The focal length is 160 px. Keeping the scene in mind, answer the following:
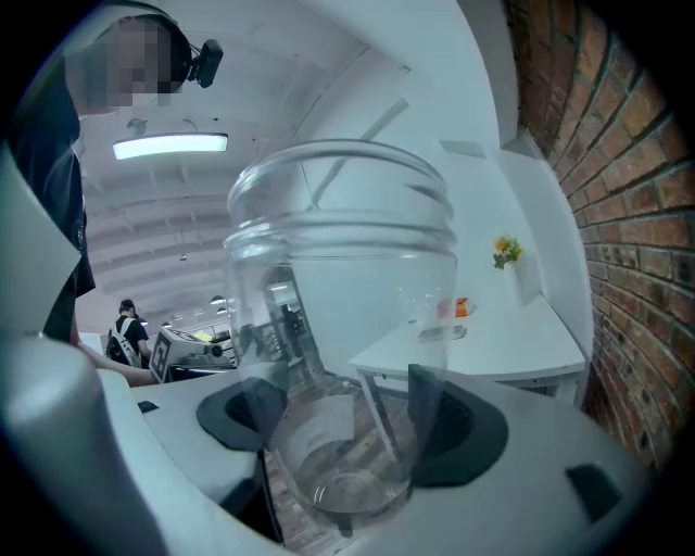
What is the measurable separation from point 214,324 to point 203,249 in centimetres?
230.3

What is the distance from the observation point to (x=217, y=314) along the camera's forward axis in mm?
4299

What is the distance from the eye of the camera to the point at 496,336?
1.414 ft

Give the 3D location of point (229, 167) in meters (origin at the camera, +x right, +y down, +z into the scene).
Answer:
(-1.796, -1.707, 1.885)

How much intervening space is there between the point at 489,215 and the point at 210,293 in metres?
6.326

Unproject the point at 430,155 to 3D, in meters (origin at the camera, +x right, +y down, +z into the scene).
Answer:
(0.482, -0.725, 0.764)

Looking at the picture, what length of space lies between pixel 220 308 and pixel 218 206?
133.29 inches

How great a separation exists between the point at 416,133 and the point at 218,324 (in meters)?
5.985

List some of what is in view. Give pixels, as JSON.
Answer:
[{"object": "clear glass cup", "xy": [342, 270]}]

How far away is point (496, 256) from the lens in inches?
22.62

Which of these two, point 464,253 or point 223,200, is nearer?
point 464,253

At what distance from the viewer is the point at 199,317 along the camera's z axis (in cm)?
405.0

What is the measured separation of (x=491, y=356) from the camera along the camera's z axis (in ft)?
1.189

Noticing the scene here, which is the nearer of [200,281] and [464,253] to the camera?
[464,253]

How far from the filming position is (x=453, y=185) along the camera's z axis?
725 mm

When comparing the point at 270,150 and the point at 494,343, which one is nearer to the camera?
the point at 494,343

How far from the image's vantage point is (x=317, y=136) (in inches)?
54.13

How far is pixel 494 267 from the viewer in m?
0.660
